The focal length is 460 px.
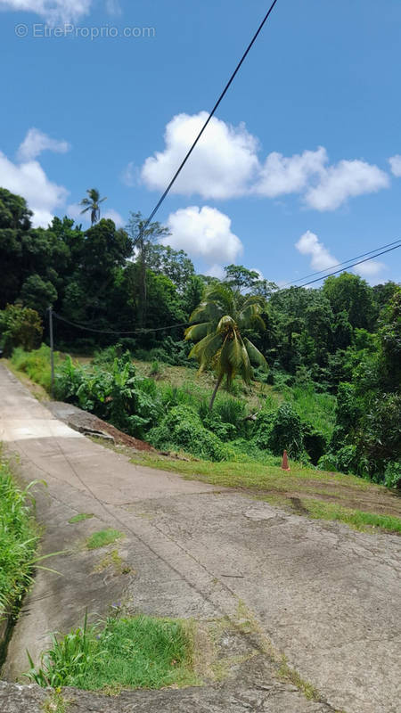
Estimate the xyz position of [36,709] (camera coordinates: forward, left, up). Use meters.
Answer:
(2.32, 0.82, -1.77)

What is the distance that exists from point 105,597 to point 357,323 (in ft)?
151

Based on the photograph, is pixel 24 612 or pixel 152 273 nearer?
pixel 24 612

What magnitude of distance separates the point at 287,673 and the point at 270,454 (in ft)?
45.7

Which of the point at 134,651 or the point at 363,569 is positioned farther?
the point at 363,569

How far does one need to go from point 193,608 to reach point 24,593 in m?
1.99

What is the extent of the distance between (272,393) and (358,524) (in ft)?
85.6

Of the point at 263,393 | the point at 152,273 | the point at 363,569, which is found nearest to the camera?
the point at 363,569

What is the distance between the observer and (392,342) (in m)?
10.7

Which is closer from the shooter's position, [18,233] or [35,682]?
[35,682]

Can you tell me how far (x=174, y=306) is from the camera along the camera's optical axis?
40.4 meters

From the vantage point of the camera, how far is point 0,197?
32.0m

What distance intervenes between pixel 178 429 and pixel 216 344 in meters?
5.59

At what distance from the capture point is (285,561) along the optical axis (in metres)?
4.46

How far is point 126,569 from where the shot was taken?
4.44 metres

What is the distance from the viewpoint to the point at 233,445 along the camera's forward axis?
56.3 ft

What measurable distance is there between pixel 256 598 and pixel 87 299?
34.5 metres

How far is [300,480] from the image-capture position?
30.1 ft

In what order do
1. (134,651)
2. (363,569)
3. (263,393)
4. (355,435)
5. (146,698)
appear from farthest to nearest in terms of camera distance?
(263,393) → (355,435) → (363,569) → (134,651) → (146,698)

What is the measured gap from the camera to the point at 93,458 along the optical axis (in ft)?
33.9

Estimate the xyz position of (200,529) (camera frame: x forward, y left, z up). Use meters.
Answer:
(5.46, 0.01, -2.04)

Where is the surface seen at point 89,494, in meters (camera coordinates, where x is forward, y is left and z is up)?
(7.46, 1.79, -2.22)

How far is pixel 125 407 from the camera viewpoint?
53.6 ft
